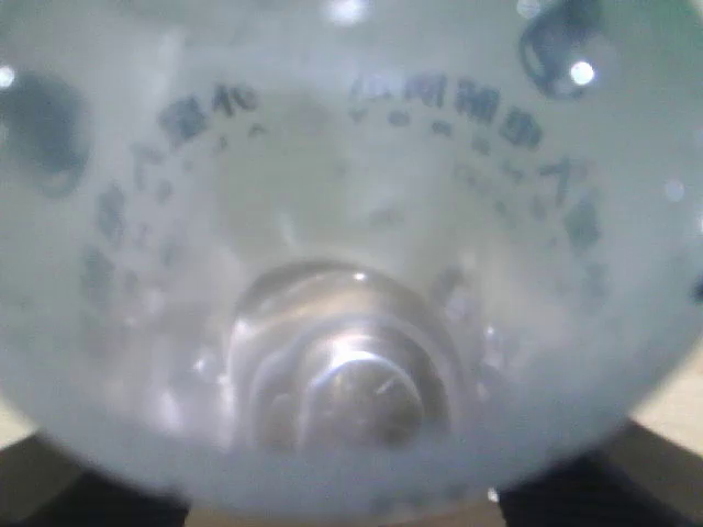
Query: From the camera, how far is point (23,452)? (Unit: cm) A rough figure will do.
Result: 7
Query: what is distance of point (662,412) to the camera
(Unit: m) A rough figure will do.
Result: 0.18
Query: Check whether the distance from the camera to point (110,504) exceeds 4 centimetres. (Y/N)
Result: Y
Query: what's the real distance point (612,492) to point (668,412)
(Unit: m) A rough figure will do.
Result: 0.14
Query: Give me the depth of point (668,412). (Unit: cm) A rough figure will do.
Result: 18
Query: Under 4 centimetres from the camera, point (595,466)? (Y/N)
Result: N
